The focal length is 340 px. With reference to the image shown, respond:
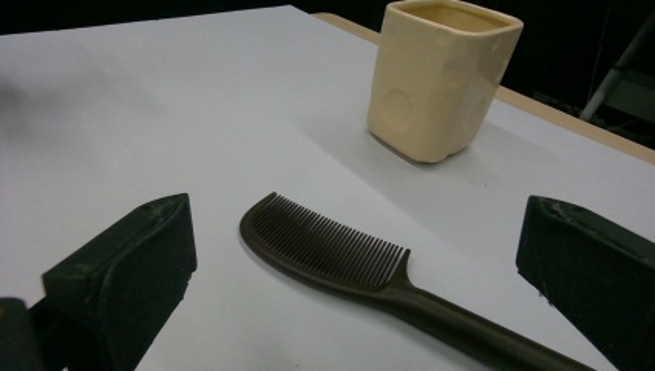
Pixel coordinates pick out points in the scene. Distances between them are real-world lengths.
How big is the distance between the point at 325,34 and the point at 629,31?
57.60 inches

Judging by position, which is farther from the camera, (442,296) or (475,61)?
(475,61)

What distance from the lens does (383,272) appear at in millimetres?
190

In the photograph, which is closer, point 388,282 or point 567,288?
point 567,288

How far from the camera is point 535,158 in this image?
304 mm

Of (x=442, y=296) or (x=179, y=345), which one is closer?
(x=179, y=345)

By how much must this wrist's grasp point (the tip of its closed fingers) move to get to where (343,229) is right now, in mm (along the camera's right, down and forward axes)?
(3, 20, 109)

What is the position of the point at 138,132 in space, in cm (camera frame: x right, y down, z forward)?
(-16.4, -4.7, 29.1)

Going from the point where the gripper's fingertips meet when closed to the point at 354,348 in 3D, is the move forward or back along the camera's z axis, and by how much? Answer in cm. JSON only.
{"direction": "forward", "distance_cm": 5.4}

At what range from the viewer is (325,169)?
0.888ft

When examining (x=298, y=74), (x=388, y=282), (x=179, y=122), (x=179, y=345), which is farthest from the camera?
(x=298, y=74)

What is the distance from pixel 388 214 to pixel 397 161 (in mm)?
65

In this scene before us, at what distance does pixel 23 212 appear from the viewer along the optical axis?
0.701ft

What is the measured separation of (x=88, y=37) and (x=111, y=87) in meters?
0.157

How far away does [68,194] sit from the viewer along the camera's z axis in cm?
22.9

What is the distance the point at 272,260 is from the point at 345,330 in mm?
56

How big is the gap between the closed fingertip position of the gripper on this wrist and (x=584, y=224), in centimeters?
6.2

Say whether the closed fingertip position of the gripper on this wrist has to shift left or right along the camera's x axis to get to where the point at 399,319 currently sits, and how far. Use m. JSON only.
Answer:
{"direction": "right", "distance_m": 0.030}

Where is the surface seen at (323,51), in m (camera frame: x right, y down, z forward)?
(-0.003, -0.188, 0.468)

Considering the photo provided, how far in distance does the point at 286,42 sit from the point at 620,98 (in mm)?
1451

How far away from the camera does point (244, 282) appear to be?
0.189m

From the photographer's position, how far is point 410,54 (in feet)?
0.788

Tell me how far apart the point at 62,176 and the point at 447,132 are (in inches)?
11.28

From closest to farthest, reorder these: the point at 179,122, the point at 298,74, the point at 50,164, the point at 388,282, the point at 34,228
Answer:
1. the point at 388,282
2. the point at 34,228
3. the point at 50,164
4. the point at 179,122
5. the point at 298,74

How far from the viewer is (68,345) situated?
54 millimetres

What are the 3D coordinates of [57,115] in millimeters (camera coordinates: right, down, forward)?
(-241, -64, 299)

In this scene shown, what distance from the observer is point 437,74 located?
229 mm
